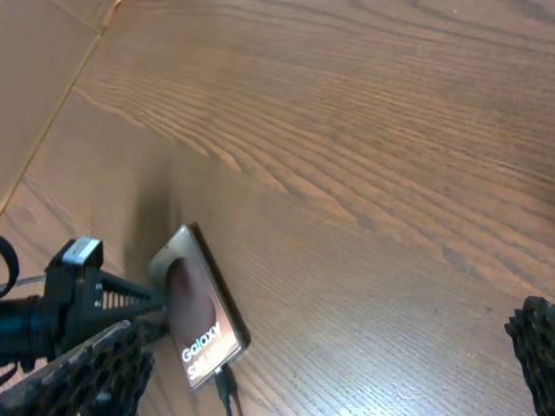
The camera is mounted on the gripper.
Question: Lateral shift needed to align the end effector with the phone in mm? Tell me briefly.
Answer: 107 mm to the left, more or less.

